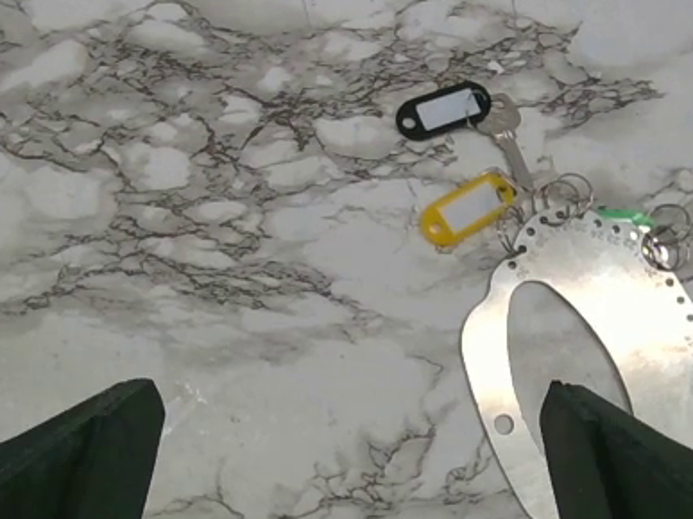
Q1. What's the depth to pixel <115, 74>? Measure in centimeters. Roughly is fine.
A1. Somewhere near 34 centimeters.

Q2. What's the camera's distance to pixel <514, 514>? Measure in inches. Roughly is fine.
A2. Roughly 12 inches.

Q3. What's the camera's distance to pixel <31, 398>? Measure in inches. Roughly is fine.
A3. Depth: 11 inches.

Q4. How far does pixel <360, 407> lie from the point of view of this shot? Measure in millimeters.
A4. That's 304 millimeters.

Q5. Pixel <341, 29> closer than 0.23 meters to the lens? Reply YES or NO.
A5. NO

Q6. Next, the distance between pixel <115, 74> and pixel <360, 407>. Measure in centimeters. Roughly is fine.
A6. I get 19 centimeters.

